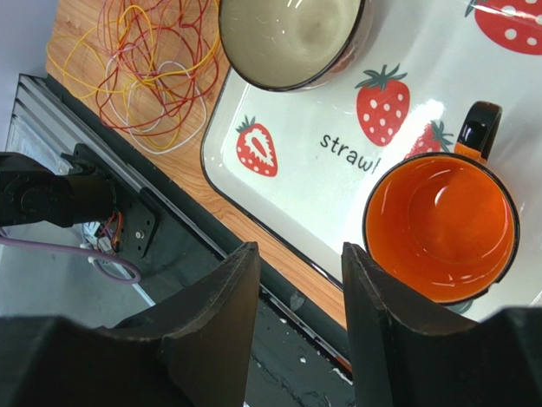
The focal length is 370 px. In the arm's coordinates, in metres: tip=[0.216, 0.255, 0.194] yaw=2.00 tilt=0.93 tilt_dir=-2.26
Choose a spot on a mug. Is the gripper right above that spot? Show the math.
Mug: pixel (440, 225)
Going straight down, the gripper lands at: (405, 215)
Gap right in the image ≈ 0.020 m
Gap up in the image ≈ -0.008 m
Image right, in the arm's axes = (cos(yaw), sin(yaw)) = (cos(2.00), sin(2.00)) = (-0.416, 0.909)
Image up, in the arm's axes = (-sin(yaw), cos(yaw)) = (-0.909, -0.416)
Move = gap right × image right + gap up × image up = 0.020 × (-0.416, 0.909) + (-0.008) × (-0.909, -0.416) = (-0.001, 0.022) m
Goal = tip + move = (0.216, 0.255) + (-0.001, 0.022) = (0.215, 0.277) m
Distance to move = √((-0.001)² + 0.022²) = 0.022 m
Lined up (within 0.02 m)? 0.022 ≥ 0.02, so no
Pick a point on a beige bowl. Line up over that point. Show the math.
Beige bowl: pixel (293, 39)
Going straight down, the gripper lands at: (405, 215)
Gap right in the image ≈ -0.104 m
Gap up in the image ≈ 0.152 m
Image right, in the arm's axes = (cos(yaw), sin(yaw)) = (cos(2.00), sin(2.00)) = (-0.416, 0.909)
Image up, in the arm's axes = (-sin(yaw), cos(yaw)) = (-0.909, -0.416)
Move = gap right × image right + gap up × image up = -0.104 × (-0.416, 0.909) + 0.152 × (-0.909, -0.416) = (-0.095, -0.158) m
Goal = tip + move = (0.216, 0.255) + (-0.095, -0.158) = (0.121, 0.097) m
Distance to move = √((-0.095)² + (-0.158)²) = 0.184 m
Lined up before moving (within 0.02 m)? 0.184 ≥ 0.02, so no
